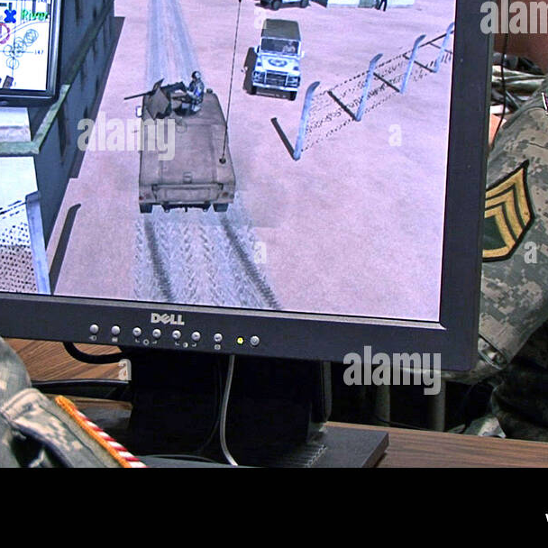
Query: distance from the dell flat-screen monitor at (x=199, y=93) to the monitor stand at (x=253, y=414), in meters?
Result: around 0.233 m
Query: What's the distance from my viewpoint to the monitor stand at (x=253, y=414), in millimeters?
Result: around 1026 mm
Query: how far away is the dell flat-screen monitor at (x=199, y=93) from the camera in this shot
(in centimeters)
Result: around 96.5 cm
